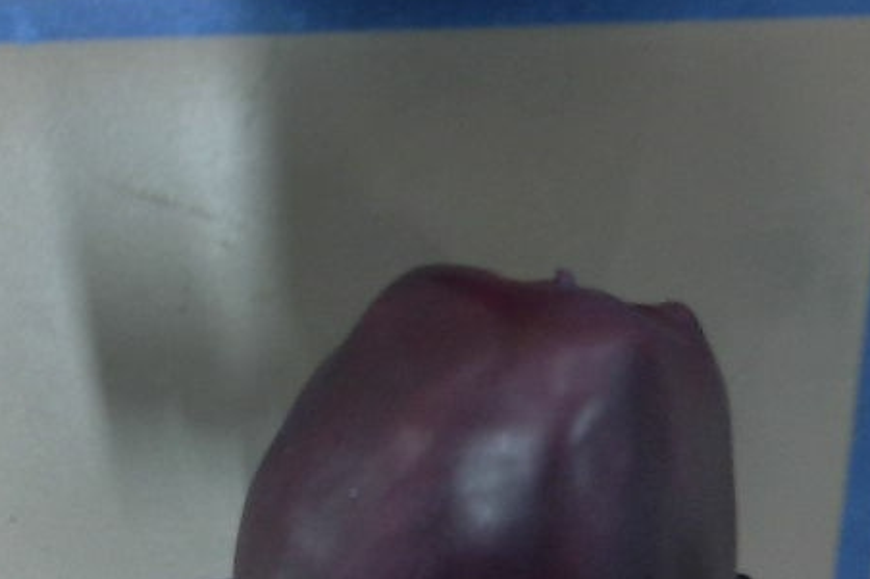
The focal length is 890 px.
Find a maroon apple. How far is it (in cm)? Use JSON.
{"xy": [486, 545], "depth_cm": 11.9}
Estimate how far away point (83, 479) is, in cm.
17.8
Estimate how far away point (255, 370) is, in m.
0.175
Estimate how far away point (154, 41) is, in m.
0.157
